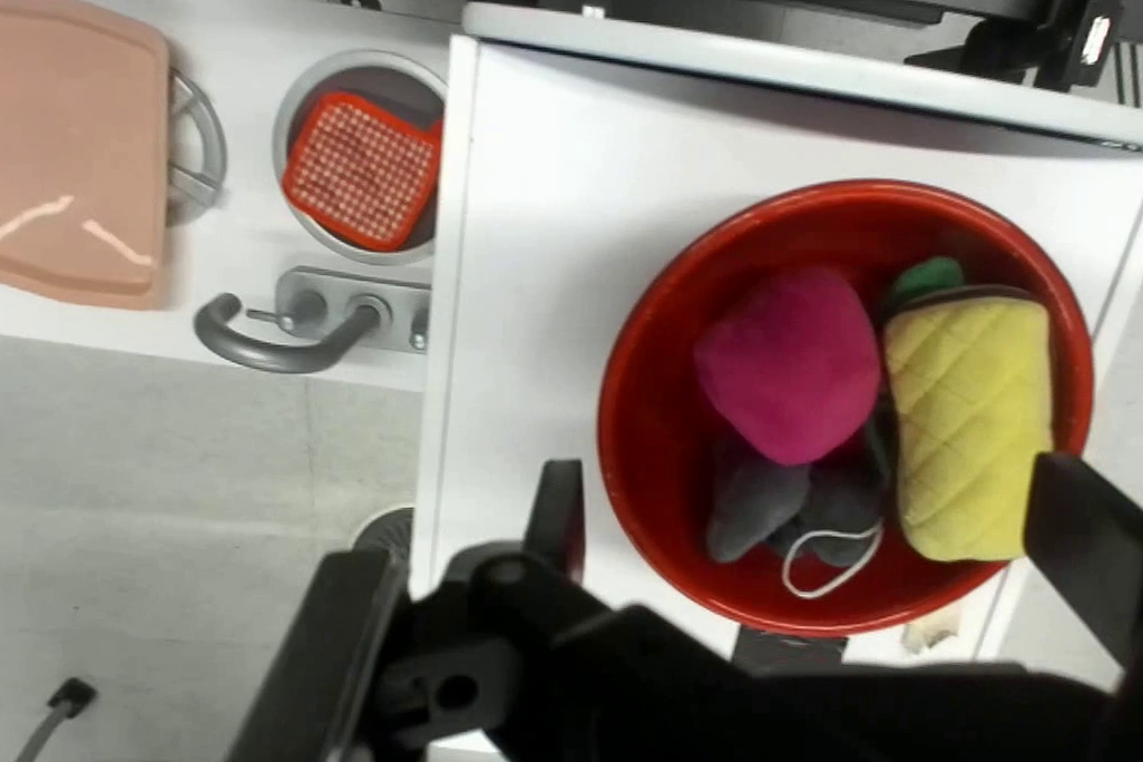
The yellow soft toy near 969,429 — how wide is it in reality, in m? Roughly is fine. 0.04 m
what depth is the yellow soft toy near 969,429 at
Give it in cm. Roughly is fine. 24 cm
